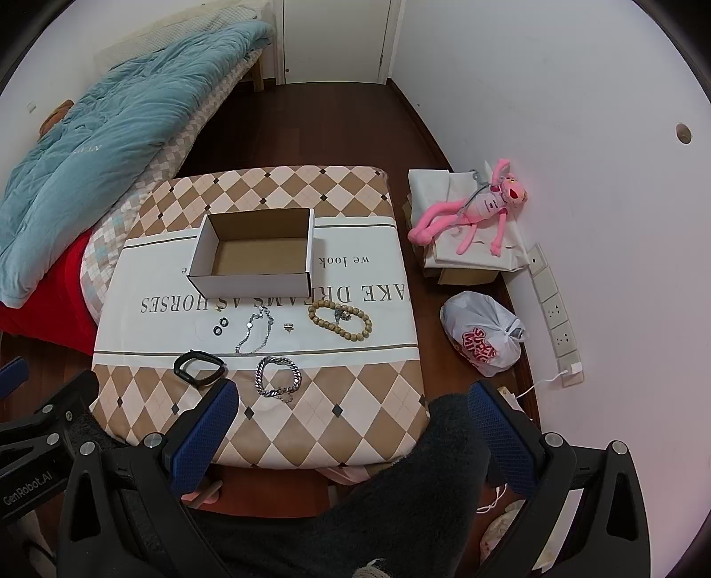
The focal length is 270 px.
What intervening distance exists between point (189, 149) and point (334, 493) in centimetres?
108.4

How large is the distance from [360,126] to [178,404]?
168.2cm

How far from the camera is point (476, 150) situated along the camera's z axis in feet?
3.079

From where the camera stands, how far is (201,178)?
0.518m

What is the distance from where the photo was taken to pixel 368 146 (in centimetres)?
133.1

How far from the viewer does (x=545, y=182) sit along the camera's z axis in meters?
0.611

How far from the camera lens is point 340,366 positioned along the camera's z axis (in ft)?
1.231

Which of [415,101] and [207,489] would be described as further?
[415,101]

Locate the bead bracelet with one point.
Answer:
[340, 320]

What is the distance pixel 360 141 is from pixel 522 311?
1.202m

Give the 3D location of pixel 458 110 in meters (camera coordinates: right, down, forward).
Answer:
(0.494, -0.896, 0.980)

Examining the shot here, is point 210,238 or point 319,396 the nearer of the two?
point 319,396

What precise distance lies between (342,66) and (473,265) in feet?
6.764

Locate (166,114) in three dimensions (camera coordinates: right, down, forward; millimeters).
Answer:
(-516, -518, 488)

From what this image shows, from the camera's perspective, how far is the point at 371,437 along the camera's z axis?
1.101ft

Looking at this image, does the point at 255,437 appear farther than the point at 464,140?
No

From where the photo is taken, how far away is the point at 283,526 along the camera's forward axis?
0.947 feet

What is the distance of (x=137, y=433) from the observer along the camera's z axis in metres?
0.289
